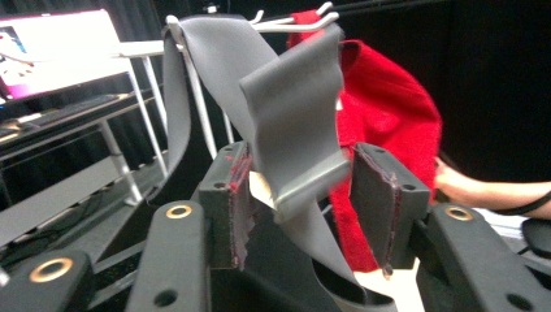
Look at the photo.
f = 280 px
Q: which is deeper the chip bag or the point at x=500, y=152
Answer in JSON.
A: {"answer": null}
Q: Can you tell if the point at x=21, y=115 is closer to the camera than the point at x=365, y=35? Answer in JSON.
A: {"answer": false}
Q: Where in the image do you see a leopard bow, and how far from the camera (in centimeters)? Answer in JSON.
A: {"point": null, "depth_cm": null}
Q: i need the depth for the lit screen
Report lengths in centimeters. Answer in JSON.
A: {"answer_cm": 140}
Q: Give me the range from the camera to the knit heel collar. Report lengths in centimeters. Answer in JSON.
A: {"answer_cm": null}
